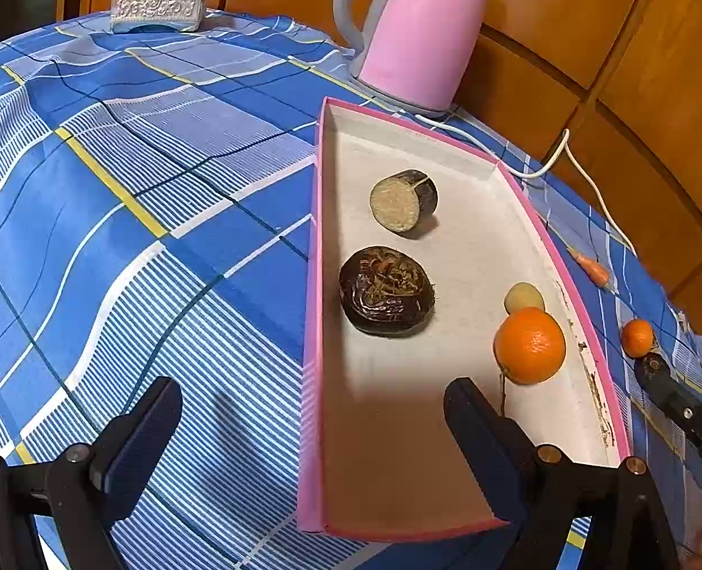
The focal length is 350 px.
| measured depth of pixel x=328, y=417 (millimeters) | 133 |
| sensor-to-pixel x=377, y=459 distance (millimeters) | 129 |
| pixel x=156, y=233 depth estimate (millimeters) | 159 |
| proximity winner pixel x=148, y=494 vs pixel x=76, y=249 | pixel x=148, y=494 |
| range to pixel x=198, y=209 (millimeters) | 179 |
| sensor-to-pixel x=263, y=298 distance (millimeters) | 159 |
| Euclidean pixel x=156, y=233–pixel x=148, y=494 (millimeters) | 134 |
